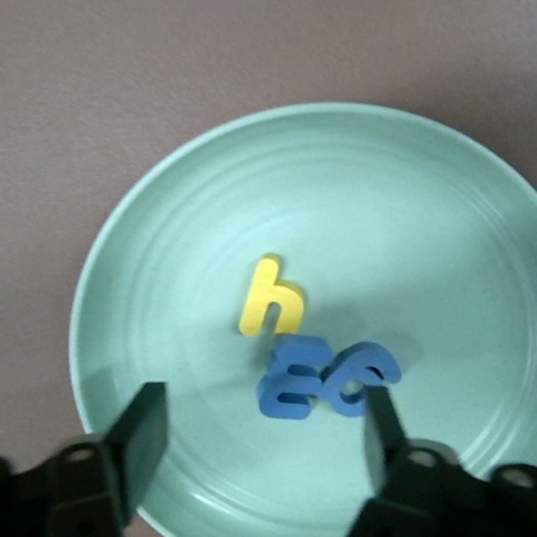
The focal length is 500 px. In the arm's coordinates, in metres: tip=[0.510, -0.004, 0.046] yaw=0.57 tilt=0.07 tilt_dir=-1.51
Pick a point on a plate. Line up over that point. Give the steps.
Plate: at (419, 248)
Spot straight below the gripper: (274, 373)
Offset right in the image: about 0.060 m
Offset up in the image: about 0.049 m
Image right, in the arm's axes = (cos(yaw), sin(yaw)) = (cos(0.57), sin(0.57)) = (0.842, 0.540)
Image up, in the arm's axes = (-sin(yaw), cos(yaw)) = (-0.540, 0.842)
Move = offset right * image right + offset up * image up = 0.060 * (0.842, 0.540) + 0.049 * (-0.540, 0.842) = (0.024, 0.074) m
New position = tip + move = (0.510, -0.004) + (0.024, 0.074) = (0.534, 0.070) m
Length of the move = sqrt(0.024^2 + 0.074^2) = 0.078 m
Lined up to begin with (within 0.02 m)? 0.078 >= 0.02, so no
